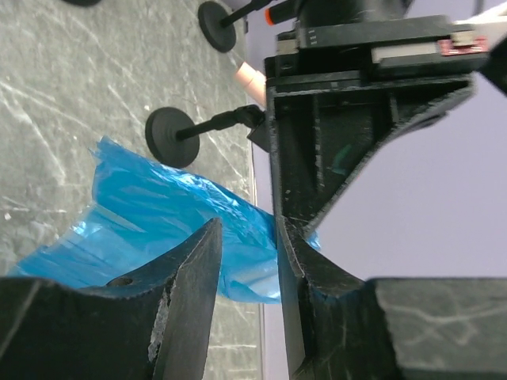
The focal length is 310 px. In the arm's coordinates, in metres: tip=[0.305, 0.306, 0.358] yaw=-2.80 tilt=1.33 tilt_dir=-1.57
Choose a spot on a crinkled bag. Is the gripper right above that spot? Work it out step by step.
Crinkled bag: at (164, 197)
Where the gripper would land: (9, 254)
Gap right in the picture ≈ -0.018 m, ignoring height (the point only appears right of the landing spot because of the viewpoint)
Gap up in the picture ≈ 0.017 m
Picture right, in the arm's axes = (cos(yaw), sin(yaw)) = (cos(-2.80), sin(-2.80)) = (-0.942, -0.335)
Picture up, in the arm's axes = (-sin(yaw), cos(yaw)) = (0.335, -0.942)
Move = gap right * picture right + gap up * picture up = -0.018 * (-0.942, -0.335) + 0.017 * (0.335, -0.942) = (0.023, -0.010) m
New position = tip + move = (0.305, 0.306) + (0.023, -0.010) = (0.328, 0.296) m
Distance to move = sqrt(0.023^2 + (-0.010)^2) = 0.025 m
Lined up (within 0.02 m)? 0.025 >= 0.02, so no
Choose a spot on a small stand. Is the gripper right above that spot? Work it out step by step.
Small stand: at (171, 134)
Where the gripper would land: (9, 254)
Gap right in the picture ≈ 0.185 m
Gap up in the picture ≈ 0.214 m
Picture right, in the arm's axes = (cos(yaw), sin(yaw)) = (cos(-2.80), sin(-2.80)) = (-0.942, -0.335)
Picture up, in the arm's axes = (-sin(yaw), cos(yaw)) = (0.335, -0.942)
Move = gap right * picture right + gap up * picture up = 0.185 * (-0.942, -0.335) + 0.214 * (0.335, -0.942) = (-0.103, -0.264) m
New position = tip + move = (0.305, 0.306) + (-0.103, -0.264) = (0.202, 0.042) m
Distance to move = sqrt((-0.103)^2 + (-0.264)^2) = 0.283 m
Lined up (within 0.02 m)? 0.283 >= 0.02, so no
